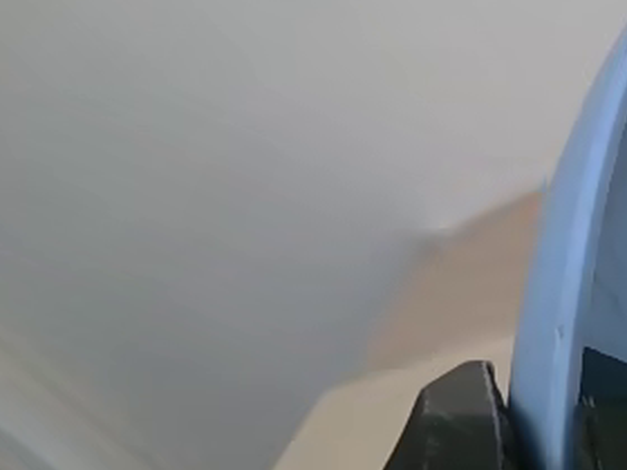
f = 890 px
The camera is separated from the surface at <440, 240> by eighty-eight centimetres.
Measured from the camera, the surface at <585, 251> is eight centimetres away.
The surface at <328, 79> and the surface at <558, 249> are seventy-five centimetres apart.
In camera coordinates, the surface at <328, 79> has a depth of eighty-one centimetres.
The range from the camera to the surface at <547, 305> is eight centimetres.
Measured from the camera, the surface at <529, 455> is seven centimetres away.
